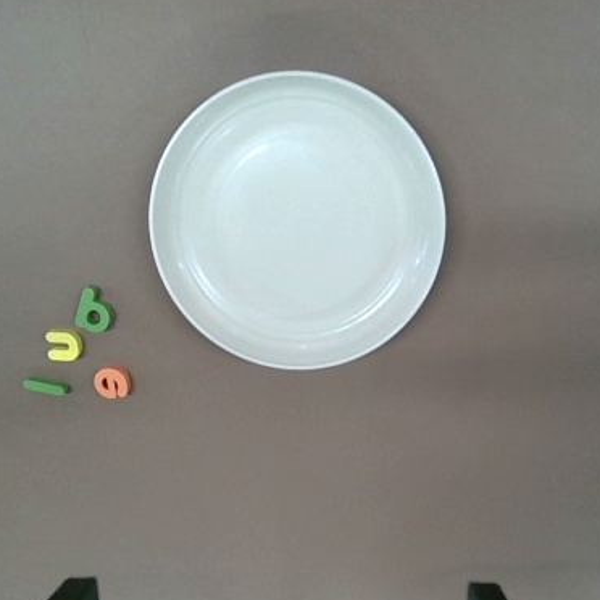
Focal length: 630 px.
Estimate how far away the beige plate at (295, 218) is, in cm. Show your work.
Real size ≈ 19.8 cm
Opposite edges: (297, 71), (297, 370)
Size in pixels = 370 - 71 = 299 px
Distance = focal length × real size / size in pixels = 630 × 19.8 / 299 = 41.7 cm
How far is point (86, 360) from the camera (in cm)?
48.3
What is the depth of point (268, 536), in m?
0.539
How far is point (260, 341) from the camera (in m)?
0.458
